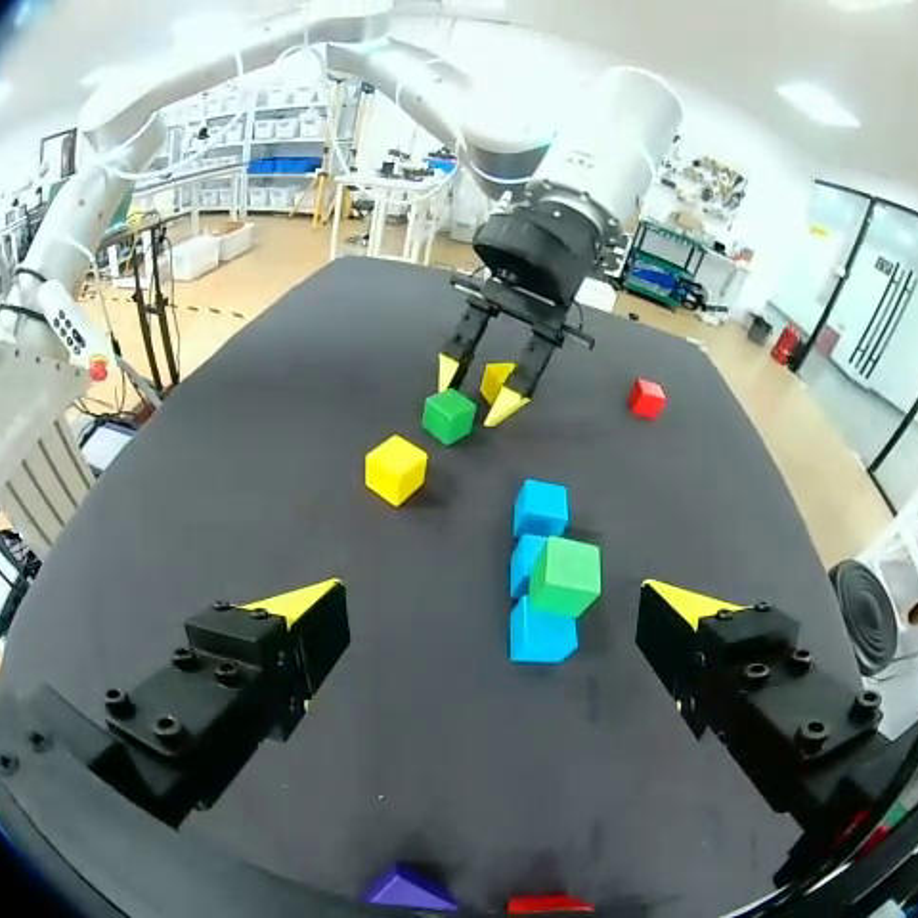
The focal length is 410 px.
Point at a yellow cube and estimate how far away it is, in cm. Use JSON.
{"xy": [394, 467], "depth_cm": 25.4}
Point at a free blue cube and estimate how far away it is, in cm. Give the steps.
Pixel: (540, 515)
Endpoints: (515, 509), (567, 509)
Size in pixels = 567 - 515 = 52 px
Actual size ~ 3.4 cm
Depth = focal length * actual size / size in pixels = 410 * 3.4 / 52 = 26.8 cm
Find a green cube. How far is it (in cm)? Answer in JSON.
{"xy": [565, 584], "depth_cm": 18.6}
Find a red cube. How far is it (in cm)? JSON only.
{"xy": [645, 400], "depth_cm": 42.8}
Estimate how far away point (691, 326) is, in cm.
346.7
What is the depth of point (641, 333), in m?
0.643
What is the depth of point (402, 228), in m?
3.429
